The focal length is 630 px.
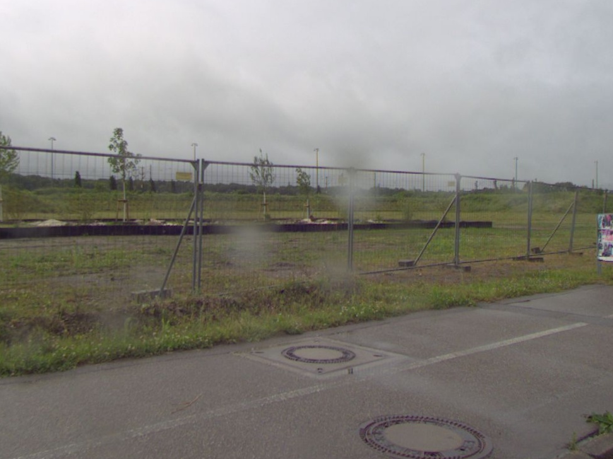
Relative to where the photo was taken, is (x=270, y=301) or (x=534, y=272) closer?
(x=270, y=301)

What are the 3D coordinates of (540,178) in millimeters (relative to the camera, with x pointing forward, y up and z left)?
(16363, 1248, -5919)

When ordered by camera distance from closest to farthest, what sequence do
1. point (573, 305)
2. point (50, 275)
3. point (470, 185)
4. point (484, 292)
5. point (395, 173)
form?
point (573, 305)
point (484, 292)
point (395, 173)
point (50, 275)
point (470, 185)

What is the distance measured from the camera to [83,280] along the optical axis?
11200mm

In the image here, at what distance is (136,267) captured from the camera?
14.1 m

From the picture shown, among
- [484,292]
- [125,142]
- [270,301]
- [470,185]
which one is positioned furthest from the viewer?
[125,142]

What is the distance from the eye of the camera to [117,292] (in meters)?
9.72

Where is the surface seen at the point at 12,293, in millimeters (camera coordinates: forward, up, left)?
(9296, -942, 4474)

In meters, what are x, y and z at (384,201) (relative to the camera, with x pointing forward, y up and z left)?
(11.74, 0.51, -1.43)

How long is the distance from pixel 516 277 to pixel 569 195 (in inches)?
299

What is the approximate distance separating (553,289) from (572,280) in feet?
3.38

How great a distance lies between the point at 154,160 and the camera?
784cm

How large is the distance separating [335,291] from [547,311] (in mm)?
2742

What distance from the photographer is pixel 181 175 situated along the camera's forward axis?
322 inches

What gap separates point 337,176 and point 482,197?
188 inches

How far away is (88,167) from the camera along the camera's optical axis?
285 inches

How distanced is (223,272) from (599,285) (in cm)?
660

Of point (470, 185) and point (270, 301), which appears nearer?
point (270, 301)

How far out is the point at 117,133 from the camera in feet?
119

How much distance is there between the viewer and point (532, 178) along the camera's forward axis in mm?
16159

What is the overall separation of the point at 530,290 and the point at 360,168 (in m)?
3.40

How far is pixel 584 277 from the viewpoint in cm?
1166

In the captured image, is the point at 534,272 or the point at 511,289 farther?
the point at 534,272
